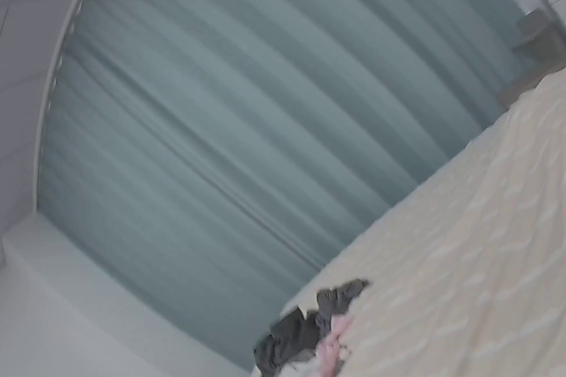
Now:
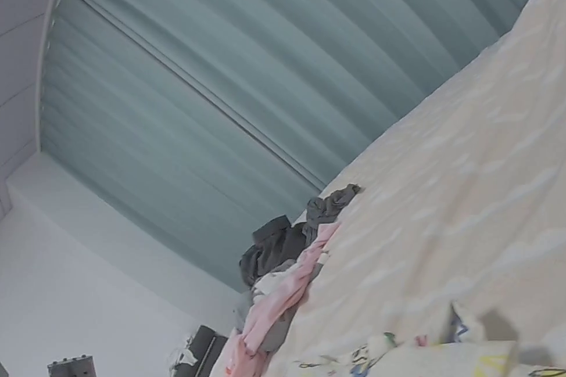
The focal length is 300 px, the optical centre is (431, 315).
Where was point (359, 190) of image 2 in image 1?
[368, 284]
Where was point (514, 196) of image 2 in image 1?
[527, 330]
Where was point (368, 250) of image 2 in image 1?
[395, 355]
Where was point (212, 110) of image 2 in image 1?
[212, 189]
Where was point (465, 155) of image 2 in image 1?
[476, 276]
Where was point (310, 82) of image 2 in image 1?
[307, 168]
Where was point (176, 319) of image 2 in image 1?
out of view
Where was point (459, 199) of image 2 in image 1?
[479, 324]
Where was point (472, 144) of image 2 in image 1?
[481, 266]
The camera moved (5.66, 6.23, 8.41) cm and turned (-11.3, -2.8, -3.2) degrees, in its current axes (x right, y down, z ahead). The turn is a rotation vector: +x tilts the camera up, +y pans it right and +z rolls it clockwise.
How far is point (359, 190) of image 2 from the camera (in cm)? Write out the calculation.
In image 1: (368, 284)
Lens distortion: too large to triangulate
Estimated depth ≈ 75.1 cm
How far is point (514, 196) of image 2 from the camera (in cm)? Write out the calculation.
In image 1: (527, 330)
Lens distortion: too large to triangulate
Estimated depth ≈ 24.7 cm
